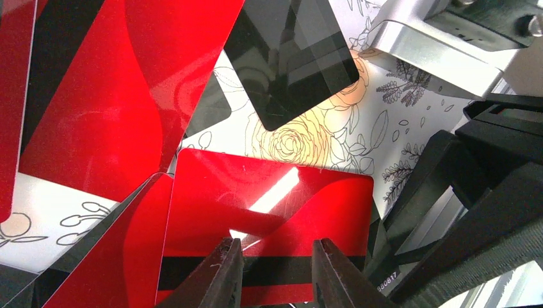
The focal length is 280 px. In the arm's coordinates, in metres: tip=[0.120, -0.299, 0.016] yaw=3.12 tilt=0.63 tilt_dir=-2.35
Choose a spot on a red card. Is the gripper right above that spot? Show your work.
Red card: pixel (269, 192)
Where the gripper would land: (266, 245)
Error right in the picture: about 0.002 m
Error up in the picture: about 0.020 m
Picture right, in the arm's axes = (cos(yaw), sin(yaw)) = (cos(3.12), sin(3.12)) = (-1.000, 0.022)
Picture up, in the arm's axes = (-sin(yaw), cos(yaw)) = (-0.022, -1.000)
Move = error right * picture right + error up * picture up = 0.002 * (-1.000, 0.022) + 0.020 * (-0.022, -1.000) = (-0.002, -0.020) m
Goal = tip + move = (0.120, -0.299) + (-0.002, -0.020) = (0.118, -0.319) m
Distance to move = sqrt((-0.002)^2 + (-0.020)^2) = 0.02010 m
Lined up (within 0.02 m)? 0.02010 >= 0.02, so no
